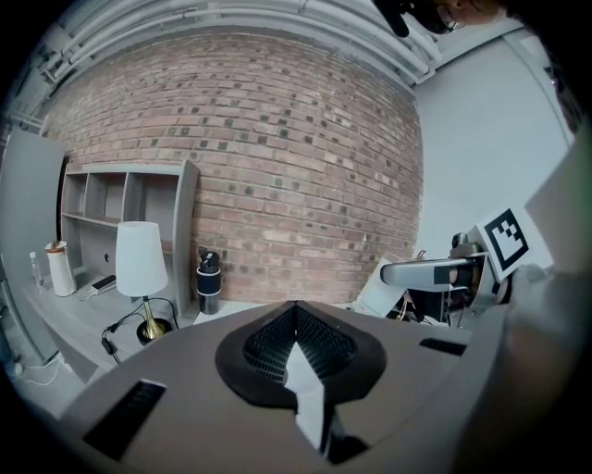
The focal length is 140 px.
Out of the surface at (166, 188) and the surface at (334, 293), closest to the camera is the surface at (166, 188).
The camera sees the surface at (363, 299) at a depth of 166 mm.
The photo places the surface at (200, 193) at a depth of 501 mm.
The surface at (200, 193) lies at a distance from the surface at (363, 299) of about 640 mm.
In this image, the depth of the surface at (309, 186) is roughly 603 mm.
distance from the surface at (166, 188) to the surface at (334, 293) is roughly 948 mm
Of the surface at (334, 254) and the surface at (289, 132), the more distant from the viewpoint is the surface at (334, 254).
